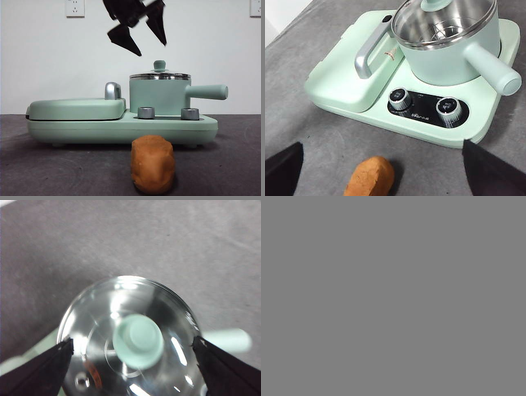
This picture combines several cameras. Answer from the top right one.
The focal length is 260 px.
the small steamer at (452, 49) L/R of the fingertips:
right
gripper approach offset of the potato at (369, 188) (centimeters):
18.1
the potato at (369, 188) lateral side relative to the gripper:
left
